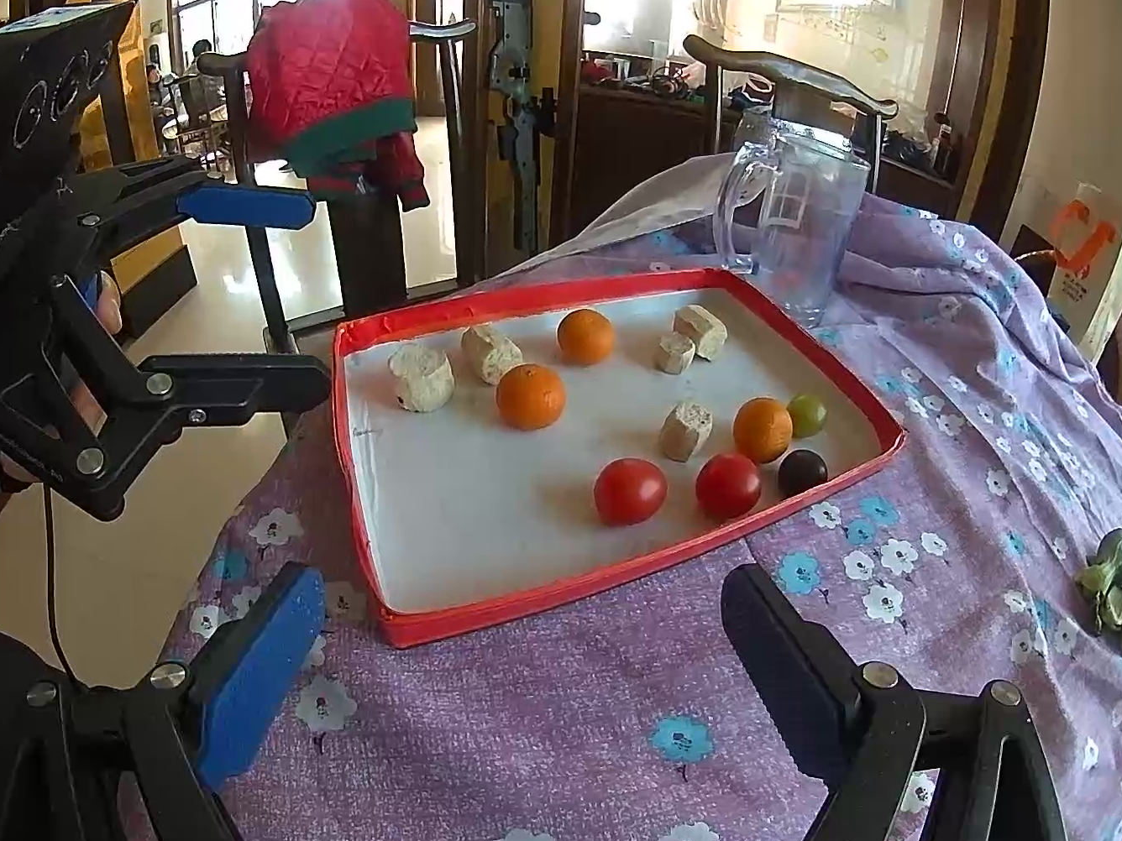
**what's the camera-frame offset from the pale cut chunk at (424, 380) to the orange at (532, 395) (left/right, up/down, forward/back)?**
5.7 centimeters right; 0.9 centimeters down; 0.6 centimeters back

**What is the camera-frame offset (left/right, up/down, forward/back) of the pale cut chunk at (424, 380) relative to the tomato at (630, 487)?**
9.9 centimeters left; 5.1 centimeters up; 4.9 centimeters forward

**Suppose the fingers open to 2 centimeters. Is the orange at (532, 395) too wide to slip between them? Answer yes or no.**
yes

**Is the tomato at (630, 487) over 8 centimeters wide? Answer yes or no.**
no

